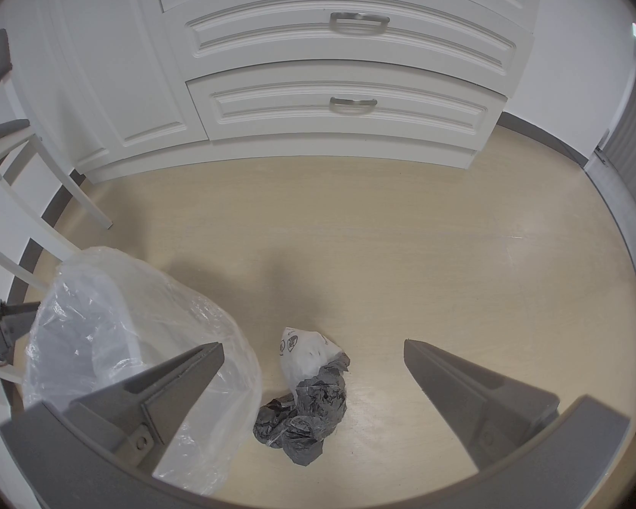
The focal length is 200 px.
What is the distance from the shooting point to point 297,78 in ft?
1.105

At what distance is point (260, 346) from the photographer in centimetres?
30.5

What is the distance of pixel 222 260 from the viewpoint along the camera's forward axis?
15.13 inches

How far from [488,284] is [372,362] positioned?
302 millimetres

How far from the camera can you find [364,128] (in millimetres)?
443

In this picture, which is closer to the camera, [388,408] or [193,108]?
[388,408]

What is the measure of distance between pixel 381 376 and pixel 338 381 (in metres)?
0.101

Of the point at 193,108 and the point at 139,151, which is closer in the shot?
the point at 193,108

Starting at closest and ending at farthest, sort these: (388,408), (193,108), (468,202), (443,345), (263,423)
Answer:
(263,423)
(388,408)
(443,345)
(193,108)
(468,202)

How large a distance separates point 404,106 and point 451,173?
0.263 metres

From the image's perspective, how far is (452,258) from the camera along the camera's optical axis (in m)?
0.374

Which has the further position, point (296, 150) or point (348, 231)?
point (296, 150)

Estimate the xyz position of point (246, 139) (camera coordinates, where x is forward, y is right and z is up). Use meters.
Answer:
(0.493, -0.204, 0.329)

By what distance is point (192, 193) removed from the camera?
0.487m

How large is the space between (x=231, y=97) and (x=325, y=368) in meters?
0.582

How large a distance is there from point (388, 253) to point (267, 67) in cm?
47.6

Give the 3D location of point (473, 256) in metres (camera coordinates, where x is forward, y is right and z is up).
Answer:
(0.374, 0.347, -0.008)

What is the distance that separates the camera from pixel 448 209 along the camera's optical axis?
1.442 ft

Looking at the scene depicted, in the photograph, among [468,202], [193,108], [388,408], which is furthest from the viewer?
[468,202]

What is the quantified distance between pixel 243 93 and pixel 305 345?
53.7 cm

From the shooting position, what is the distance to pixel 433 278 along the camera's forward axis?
1.164 ft

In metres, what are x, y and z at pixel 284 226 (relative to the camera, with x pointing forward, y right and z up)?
(0.422, -0.073, 0.062)

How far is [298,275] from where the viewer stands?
0.366 meters
